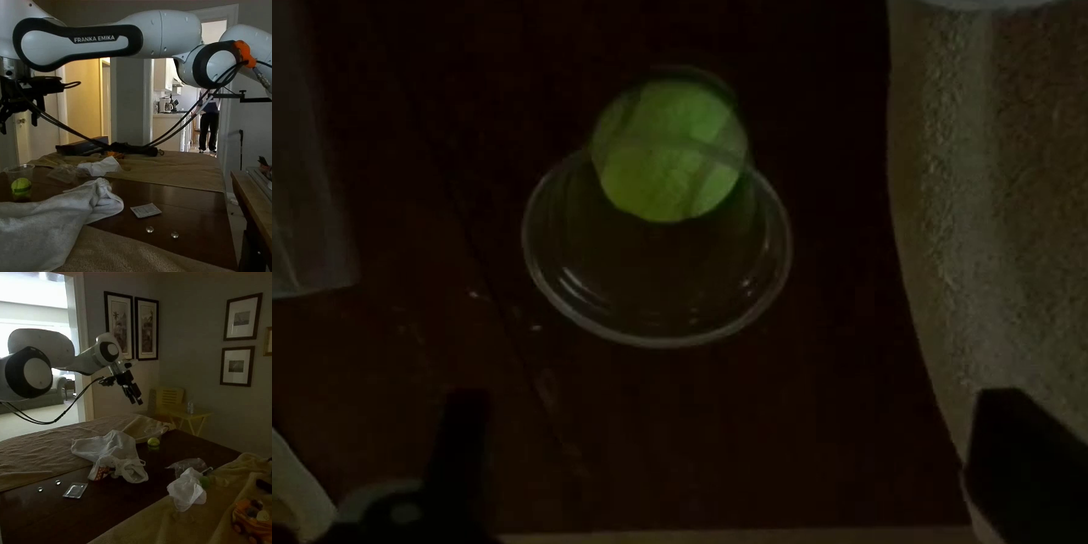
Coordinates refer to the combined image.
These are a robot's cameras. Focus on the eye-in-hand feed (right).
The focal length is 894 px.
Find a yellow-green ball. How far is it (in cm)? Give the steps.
Position in the image: (671, 154)
Edge pixels: (597, 177), (740, 124)
Size in pixels = √((740 − 597)² + (177 − 124)²) = 153 px
Actual size ≈ 5.9 cm
Distance = focal length × actual size ÷ size in pixels = 894 × 5.9 ÷ 153 = 34.5 cm
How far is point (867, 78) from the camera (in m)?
0.368
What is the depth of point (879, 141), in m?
0.386
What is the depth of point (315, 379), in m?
0.571
